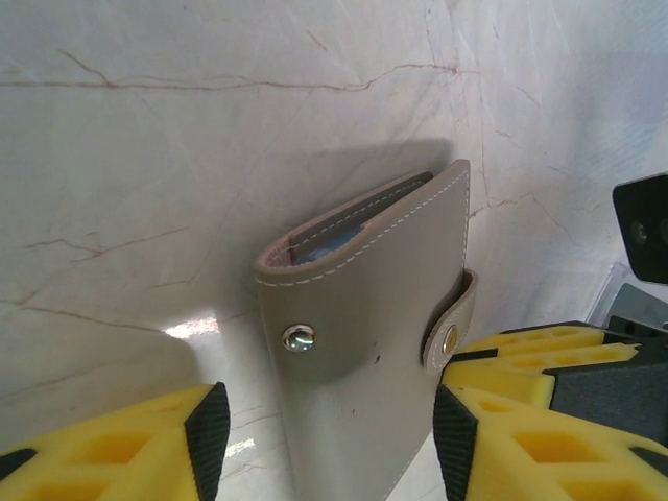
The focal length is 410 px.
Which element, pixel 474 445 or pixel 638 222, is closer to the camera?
pixel 474 445

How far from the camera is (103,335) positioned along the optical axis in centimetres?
7.9

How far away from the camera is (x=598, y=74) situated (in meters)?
0.189

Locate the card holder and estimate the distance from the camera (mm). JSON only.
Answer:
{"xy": [365, 346], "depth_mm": 100}

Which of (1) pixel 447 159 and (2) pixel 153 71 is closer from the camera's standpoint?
(2) pixel 153 71

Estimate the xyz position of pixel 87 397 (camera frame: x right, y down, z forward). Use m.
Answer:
(-0.048, 0.029, 0.080)

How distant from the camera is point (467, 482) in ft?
0.241

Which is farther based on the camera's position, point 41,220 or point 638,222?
point 638,222

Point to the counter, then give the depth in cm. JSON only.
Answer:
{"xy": [158, 157], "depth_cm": 7.6}

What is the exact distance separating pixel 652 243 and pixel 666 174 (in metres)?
0.030

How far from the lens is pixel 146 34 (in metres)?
0.068

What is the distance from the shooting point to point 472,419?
71 mm

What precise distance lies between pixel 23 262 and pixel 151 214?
22 mm

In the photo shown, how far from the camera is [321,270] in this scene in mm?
82

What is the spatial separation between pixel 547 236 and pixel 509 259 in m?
0.038

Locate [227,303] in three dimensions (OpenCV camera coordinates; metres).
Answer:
(-0.023, 0.012, 0.095)

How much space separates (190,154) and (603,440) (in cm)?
8.7

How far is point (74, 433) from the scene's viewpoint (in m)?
0.067

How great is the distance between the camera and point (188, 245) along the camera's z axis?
0.278 feet
